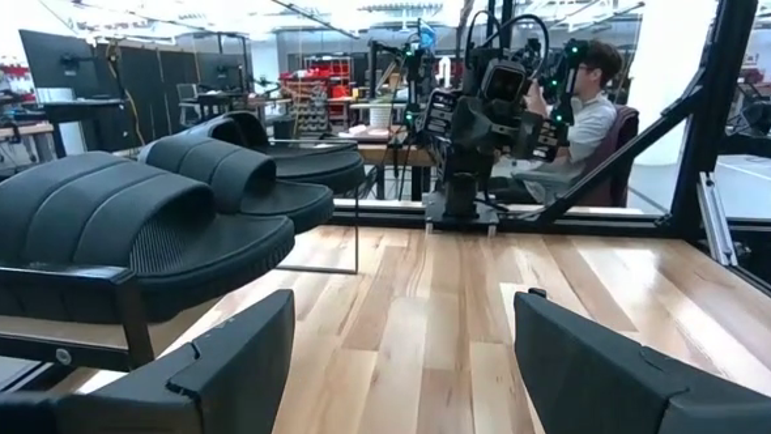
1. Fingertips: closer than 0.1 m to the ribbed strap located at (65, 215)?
nope
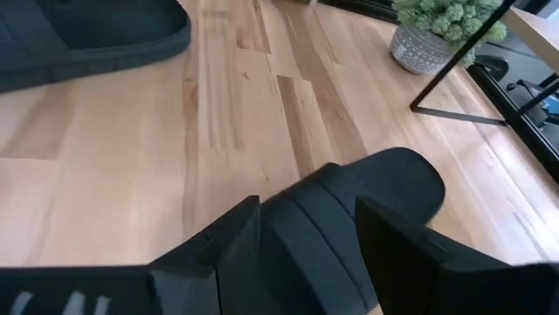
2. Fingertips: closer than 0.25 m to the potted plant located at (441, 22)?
nope
